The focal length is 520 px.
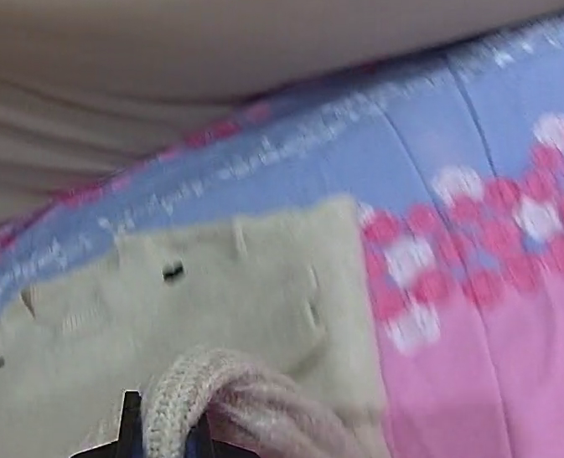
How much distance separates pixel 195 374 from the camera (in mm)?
115

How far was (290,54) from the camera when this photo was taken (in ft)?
1.31

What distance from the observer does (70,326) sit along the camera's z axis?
0.40 metres

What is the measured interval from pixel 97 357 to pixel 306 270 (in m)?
0.18

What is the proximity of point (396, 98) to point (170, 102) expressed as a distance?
7.63 inches

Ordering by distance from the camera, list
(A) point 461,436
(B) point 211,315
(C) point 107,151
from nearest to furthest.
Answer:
(A) point 461,436
(B) point 211,315
(C) point 107,151

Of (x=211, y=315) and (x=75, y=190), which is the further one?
(x=75, y=190)

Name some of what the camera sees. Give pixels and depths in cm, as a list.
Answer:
- cream sweater (229, 296): 33.8 cm

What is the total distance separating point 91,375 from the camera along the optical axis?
35.4 cm

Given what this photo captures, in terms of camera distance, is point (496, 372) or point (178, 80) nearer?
point (496, 372)

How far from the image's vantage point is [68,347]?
38.6 cm

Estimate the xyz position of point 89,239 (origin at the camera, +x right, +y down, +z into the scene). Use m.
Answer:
(-0.181, 0.009, 0.459)

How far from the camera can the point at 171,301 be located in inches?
14.23

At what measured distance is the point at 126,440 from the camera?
0.09 metres

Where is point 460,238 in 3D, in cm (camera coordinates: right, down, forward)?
(11.0, 0.4, 30.0)

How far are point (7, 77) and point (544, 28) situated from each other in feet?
1.50

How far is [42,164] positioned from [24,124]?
0.06 meters

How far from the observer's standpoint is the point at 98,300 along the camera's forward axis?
40.0 centimetres
